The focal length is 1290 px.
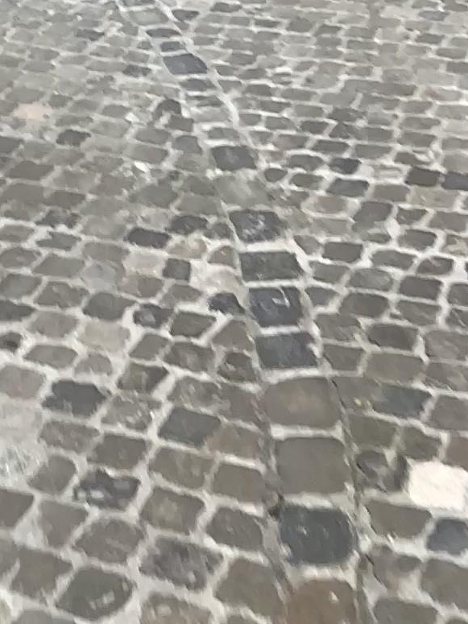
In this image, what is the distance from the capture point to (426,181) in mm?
3104

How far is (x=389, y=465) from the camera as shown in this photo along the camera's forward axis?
2192mm

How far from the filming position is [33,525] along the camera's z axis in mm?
2047

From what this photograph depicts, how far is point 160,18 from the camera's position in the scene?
4073 mm

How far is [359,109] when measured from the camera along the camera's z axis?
11.4 ft

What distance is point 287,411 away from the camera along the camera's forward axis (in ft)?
7.62

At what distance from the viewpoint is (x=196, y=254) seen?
9.20ft

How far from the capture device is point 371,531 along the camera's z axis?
2.06 m

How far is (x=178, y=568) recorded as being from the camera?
6.50 feet
